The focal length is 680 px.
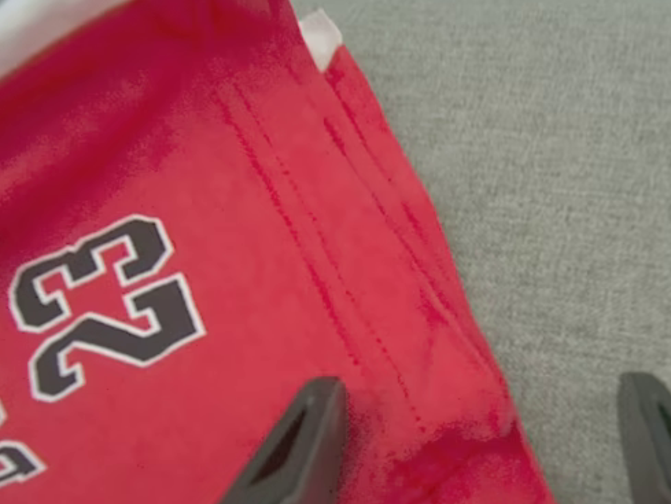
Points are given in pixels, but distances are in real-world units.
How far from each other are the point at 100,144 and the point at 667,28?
0.139 meters

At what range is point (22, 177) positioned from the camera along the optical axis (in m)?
0.151

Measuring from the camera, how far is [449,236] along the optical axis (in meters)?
0.138

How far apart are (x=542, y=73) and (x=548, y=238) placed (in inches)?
2.14

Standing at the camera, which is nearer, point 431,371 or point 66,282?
point 431,371

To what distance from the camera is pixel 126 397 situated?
12.5 centimetres

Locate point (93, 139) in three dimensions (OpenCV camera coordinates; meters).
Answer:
(-0.049, -0.022, 0.155)

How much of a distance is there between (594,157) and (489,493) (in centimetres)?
8.0

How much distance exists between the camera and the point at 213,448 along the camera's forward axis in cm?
11.5

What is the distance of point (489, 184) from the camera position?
0.145m

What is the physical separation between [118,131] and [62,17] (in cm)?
2.4

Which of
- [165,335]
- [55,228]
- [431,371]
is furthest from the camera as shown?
[55,228]

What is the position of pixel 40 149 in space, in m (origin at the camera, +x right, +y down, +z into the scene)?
(-0.058, -0.020, 0.151)

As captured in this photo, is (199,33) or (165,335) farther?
(199,33)

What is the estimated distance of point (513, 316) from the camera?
4.84 inches

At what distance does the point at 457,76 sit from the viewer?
0.173 metres

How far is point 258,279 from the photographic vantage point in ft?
0.439

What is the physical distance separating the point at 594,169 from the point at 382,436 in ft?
0.251

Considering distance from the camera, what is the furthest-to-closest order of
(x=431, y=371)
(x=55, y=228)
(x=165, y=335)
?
1. (x=55, y=228)
2. (x=165, y=335)
3. (x=431, y=371)

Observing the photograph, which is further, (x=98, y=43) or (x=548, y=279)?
(x=98, y=43)

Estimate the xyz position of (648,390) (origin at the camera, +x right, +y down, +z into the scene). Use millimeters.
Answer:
(46, 20, 93)

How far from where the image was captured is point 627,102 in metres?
0.154

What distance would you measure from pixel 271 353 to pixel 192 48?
0.074m
